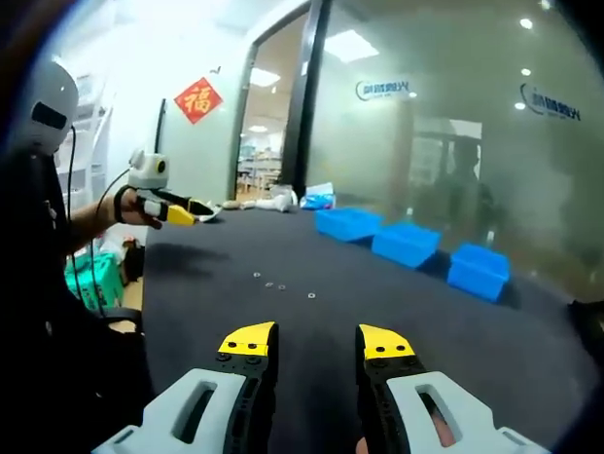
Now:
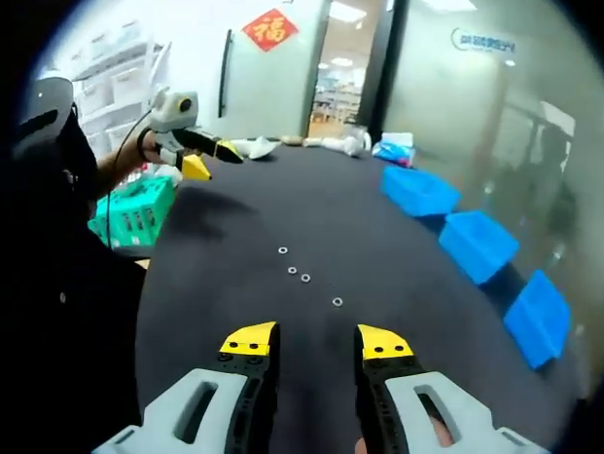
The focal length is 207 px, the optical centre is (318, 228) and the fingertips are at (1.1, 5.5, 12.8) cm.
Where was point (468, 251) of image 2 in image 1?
[398, 248]
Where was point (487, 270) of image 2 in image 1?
[418, 254]
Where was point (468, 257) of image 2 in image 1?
[401, 252]
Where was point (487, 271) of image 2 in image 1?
[419, 255]
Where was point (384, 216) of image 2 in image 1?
[325, 245]
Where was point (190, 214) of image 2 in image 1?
[168, 261]
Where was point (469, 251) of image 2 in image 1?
[399, 247]
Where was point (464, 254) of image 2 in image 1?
[396, 251]
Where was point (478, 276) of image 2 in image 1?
[412, 262]
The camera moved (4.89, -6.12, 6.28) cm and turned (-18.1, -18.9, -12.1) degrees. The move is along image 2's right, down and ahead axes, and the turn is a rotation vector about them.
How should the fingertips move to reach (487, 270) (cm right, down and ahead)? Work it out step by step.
Same point in image 1: (418, 254)
Lens distortion: too large to triangulate
Depth ~ 21.8 cm
Right of the camera ~ 24.3 cm
Down from the camera ~ 6.0 cm
Offset = (right, down, depth) - fingertips = (24.3, 6.0, 21.8) - (1.1, 5.5, 12.8) = (23.2, 0.5, 9.0) cm
Between the fingers? no
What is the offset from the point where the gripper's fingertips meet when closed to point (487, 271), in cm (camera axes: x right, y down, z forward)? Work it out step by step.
Same point in image 1: (419, 255)
Lens distortion: too large to triangulate
Depth ~ 21.8 cm
Right of the camera ~ 24.4 cm
Down from the camera ~ 6.2 cm
Offset = (right, down, depth) - fingertips = (24.4, 6.2, 21.8) - (1.1, 5.5, 12.8) = (23.3, 0.7, 9.0) cm
Between the fingers? no
